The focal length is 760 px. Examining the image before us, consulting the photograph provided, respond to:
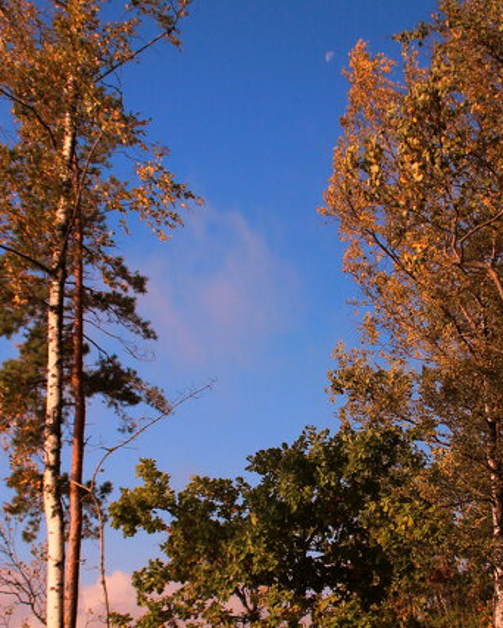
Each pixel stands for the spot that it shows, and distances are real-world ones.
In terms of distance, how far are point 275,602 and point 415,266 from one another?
19.7ft

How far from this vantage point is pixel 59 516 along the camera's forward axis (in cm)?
1011

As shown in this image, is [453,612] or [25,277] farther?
[453,612]

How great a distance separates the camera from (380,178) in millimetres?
8251

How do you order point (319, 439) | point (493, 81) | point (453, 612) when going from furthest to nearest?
1. point (453, 612)
2. point (319, 439)
3. point (493, 81)

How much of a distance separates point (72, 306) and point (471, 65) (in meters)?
9.13

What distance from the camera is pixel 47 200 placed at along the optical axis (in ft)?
37.4

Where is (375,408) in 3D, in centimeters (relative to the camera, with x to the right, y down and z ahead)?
(276, 211, 1698)

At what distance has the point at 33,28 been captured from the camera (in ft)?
38.3

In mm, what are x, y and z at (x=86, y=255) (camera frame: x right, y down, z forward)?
(-2867, -1004, 13100)

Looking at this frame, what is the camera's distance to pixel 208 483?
41.6 feet

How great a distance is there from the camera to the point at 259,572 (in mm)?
11460

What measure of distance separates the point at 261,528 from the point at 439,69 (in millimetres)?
7034

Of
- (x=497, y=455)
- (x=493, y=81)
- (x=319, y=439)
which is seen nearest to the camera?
(x=493, y=81)

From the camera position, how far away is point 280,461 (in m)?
13.0

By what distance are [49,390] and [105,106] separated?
424 cm

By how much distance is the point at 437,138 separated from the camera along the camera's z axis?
27.6 ft

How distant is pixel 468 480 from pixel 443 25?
33.2 feet

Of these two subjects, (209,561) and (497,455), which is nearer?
(209,561)

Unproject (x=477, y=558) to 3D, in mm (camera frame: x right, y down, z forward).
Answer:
(4896, 5323, 16502)

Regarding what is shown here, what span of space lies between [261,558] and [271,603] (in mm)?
716

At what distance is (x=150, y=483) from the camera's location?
12353 millimetres

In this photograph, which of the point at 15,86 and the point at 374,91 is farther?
the point at 374,91
